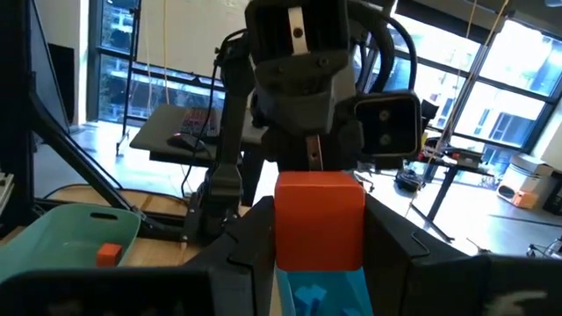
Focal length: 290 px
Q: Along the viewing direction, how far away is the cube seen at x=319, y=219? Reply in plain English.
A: From the lens, the cube seen at x=319, y=219 is about 0.3 feet away.
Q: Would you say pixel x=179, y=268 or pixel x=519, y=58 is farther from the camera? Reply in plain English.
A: Ranking pixel x=179, y=268 and pixel x=519, y=58 by depth, the farther comes out as pixel x=519, y=58.
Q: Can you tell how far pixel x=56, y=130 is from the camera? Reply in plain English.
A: Pixel x=56, y=130 lies at roughly 1.7 feet from the camera.
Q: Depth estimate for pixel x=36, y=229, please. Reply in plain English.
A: From where the picture was taken, pixel x=36, y=229 is about 1.5 feet away.
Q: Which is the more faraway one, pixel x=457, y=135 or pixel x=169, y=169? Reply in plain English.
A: Of pixel x=457, y=135 and pixel x=169, y=169, the more remote from the camera is pixel x=457, y=135.
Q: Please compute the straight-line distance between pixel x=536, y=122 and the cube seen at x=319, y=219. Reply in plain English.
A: The distance of pixel x=536, y=122 from the cube seen at x=319, y=219 is about 19.9 feet.
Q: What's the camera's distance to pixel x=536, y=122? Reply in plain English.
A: Seen from the camera, pixel x=536, y=122 lies at a depth of 15.0 feet.
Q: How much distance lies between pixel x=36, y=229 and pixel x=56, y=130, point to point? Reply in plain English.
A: In the real scene, pixel x=36, y=229 and pixel x=56, y=130 are separated by 0.6 feet, point to point.
